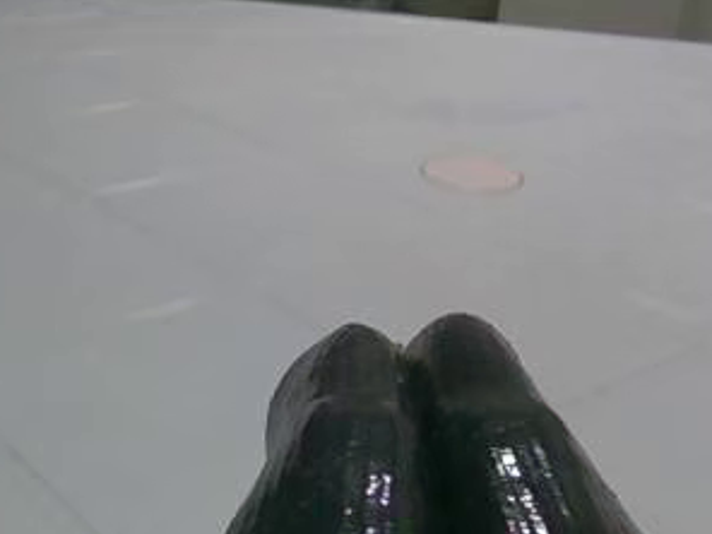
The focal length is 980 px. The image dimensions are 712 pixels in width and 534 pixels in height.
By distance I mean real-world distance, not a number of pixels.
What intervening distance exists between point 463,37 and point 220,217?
532 mm

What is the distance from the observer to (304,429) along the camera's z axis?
0.073 metres

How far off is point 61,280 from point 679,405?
21.5 cm

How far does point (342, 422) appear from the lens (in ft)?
0.238

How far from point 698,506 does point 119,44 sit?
649 millimetres

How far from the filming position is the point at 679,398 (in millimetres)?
309

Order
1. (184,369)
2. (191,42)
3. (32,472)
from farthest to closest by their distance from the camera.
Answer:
(191,42) → (184,369) → (32,472)

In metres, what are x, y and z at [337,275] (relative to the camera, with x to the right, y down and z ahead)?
(-0.008, 0.003, 0.371)

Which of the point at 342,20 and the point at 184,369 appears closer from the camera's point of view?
the point at 184,369

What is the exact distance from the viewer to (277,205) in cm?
42.8

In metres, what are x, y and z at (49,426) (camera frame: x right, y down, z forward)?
(-0.086, 0.045, 0.269)

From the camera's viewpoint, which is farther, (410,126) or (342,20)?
(342,20)

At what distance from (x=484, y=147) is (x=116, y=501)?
0.330 metres

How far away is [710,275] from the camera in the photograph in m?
0.395

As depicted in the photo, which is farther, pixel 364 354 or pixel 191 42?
pixel 191 42

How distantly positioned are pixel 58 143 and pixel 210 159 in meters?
0.077

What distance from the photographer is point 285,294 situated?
0.353m

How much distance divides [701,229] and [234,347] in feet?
0.750

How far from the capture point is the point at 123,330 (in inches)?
12.63

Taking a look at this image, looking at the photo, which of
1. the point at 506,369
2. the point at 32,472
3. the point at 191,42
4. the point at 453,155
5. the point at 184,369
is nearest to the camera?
the point at 506,369

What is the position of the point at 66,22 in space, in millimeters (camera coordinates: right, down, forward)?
(-252, -211, 846)

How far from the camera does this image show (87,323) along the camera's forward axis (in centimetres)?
32.2

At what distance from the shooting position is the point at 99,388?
0.947 ft
